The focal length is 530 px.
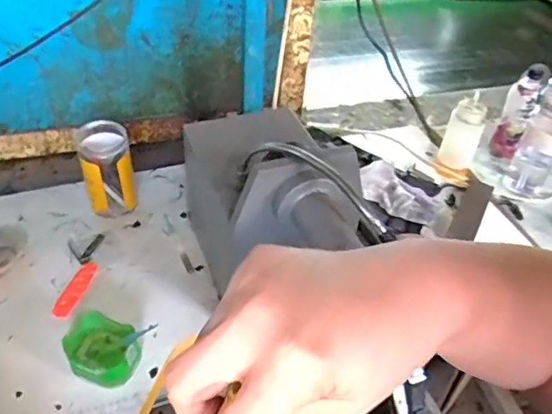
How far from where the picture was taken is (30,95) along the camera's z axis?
113.8cm

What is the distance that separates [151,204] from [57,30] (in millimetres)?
399

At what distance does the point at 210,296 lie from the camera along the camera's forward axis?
34.62 inches

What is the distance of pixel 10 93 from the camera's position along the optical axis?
111.6 centimetres

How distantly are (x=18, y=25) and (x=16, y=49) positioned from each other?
0.048m

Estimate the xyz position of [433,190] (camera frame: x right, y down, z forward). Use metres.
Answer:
(0.336, -0.036, 1.130)

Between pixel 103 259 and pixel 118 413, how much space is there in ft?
0.939

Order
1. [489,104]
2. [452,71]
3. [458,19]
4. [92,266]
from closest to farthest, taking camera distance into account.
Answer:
[92,266] → [489,104] → [452,71] → [458,19]

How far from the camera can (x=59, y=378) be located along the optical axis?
761mm

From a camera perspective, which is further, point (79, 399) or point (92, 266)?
point (92, 266)

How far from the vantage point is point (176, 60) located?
1.218 metres

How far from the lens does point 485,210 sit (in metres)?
1.102

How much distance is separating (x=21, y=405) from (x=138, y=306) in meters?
0.216

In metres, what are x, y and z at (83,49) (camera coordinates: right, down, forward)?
(-0.407, -0.333, 1.118)

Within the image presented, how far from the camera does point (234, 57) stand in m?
1.216

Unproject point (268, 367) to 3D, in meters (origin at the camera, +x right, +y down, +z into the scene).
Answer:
(-0.003, 0.060, 0.196)

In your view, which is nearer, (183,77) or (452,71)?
(183,77)

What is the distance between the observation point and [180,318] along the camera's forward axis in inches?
33.33

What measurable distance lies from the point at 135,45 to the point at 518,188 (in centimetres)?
89.2

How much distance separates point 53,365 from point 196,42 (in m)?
0.747

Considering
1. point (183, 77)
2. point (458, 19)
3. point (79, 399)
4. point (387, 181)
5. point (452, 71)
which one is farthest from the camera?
point (458, 19)

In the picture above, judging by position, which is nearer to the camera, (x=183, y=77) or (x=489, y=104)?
(x=183, y=77)

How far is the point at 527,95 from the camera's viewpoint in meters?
1.129
